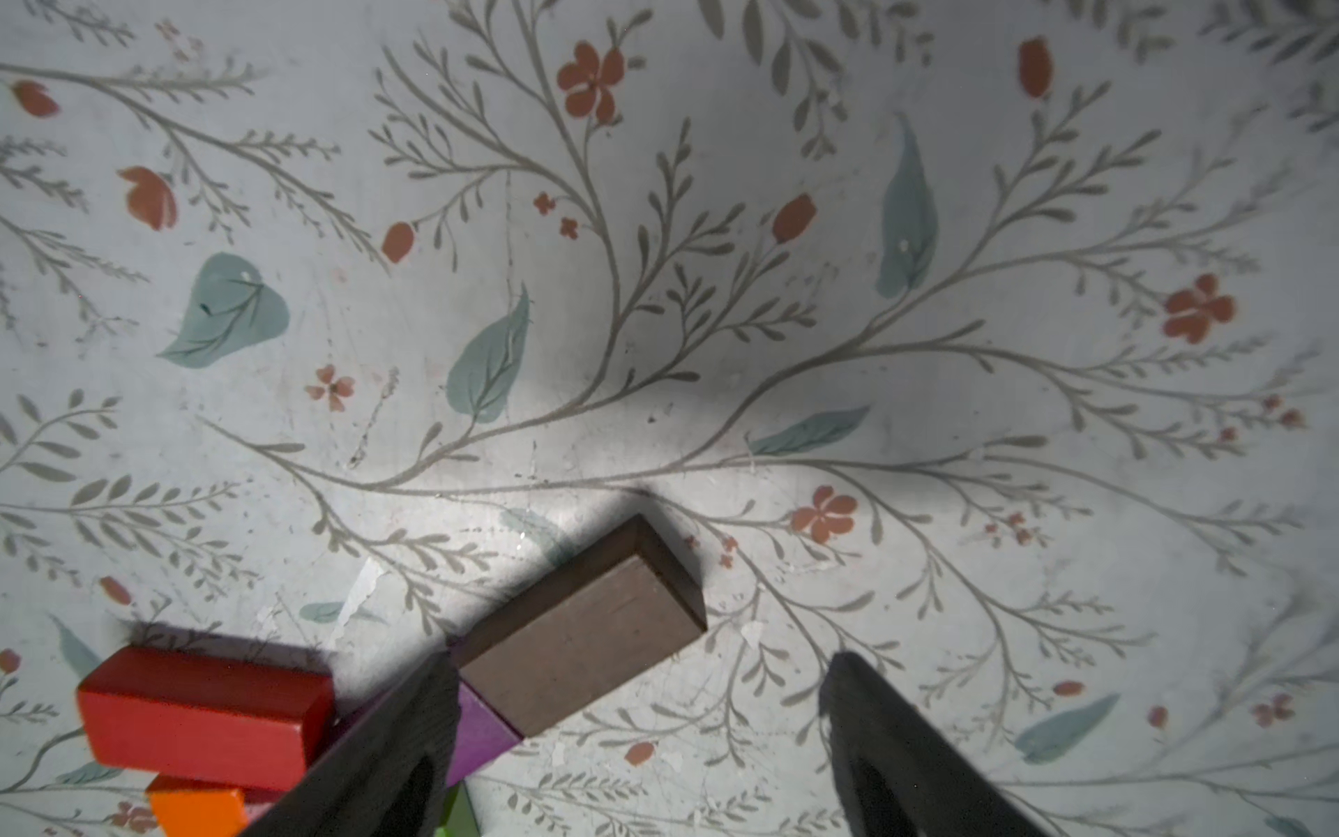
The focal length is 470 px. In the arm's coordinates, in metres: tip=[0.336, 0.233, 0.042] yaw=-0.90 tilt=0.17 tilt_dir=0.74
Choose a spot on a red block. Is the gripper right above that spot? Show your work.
Red block: at (188, 716)
Going straight down, the gripper lands at: (654, 610)
Error right in the image ≈ -0.125 m
Error up in the image ≈ -0.036 m
Image right, in the arm's axes = (cos(yaw), sin(yaw)) = (cos(-0.90), sin(-0.90)) = (0.622, -0.783)
Image up, in the arm's axes = (-sin(yaw), cos(yaw)) = (0.783, 0.622)
Move = error right × image right + error up × image up = -0.125 × (0.622, -0.783) + (-0.036) × (0.783, 0.622) = (-0.106, 0.075) m
Target = tip + move = (0.336, 0.233) + (-0.106, 0.075) = (0.230, 0.308) m
Distance to move = √((-0.106)² + 0.075²) = 0.130 m
Lined up (within 0.02 m)? 0.130 ≥ 0.02, so no
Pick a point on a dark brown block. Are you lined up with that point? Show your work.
Dark brown block: at (616, 608)
Going straight down, the gripper lands at: (654, 610)
Error right in the image ≈ -0.009 m
Error up in the image ≈ 0.000 m
Image right, in the arm's axes = (cos(yaw), sin(yaw)) = (cos(-0.90), sin(-0.90)) = (0.622, -0.783)
Image up, in the arm's axes = (-sin(yaw), cos(yaw)) = (0.783, 0.622)
Move = error right × image right + error up × image up = -0.009 × (0.622, -0.783) + 0.000 × (0.783, 0.622) = (-0.006, 0.007) m
Target = tip + move = (0.336, 0.233) + (-0.006, 0.007) = (0.330, 0.240) m
Distance to move = √((-0.006)² + 0.007²) = 0.009 m
Lined up (within 0.02 m)? 0.009 < 0.02, so yes
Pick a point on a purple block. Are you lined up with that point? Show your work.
Purple block: at (485, 736)
Going straight down, the gripper lands at: (654, 610)
Error right in the image ≈ -0.046 m
Error up in the image ≈ -0.042 m
Image right, in the arm's axes = (cos(yaw), sin(yaw)) = (cos(-0.90), sin(-0.90)) = (0.622, -0.783)
Image up, in the arm's axes = (-sin(yaw), cos(yaw)) = (0.783, 0.622)
Move = error right × image right + error up × image up = -0.046 × (0.622, -0.783) + (-0.042) × (0.783, 0.622) = (-0.061, 0.010) m
Target = tip + move = (0.336, 0.233) + (-0.061, 0.010) = (0.275, 0.243) m
Distance to move = √((-0.061)² + 0.010²) = 0.062 m
Lined up (within 0.02 m)? 0.062 ≥ 0.02, so no
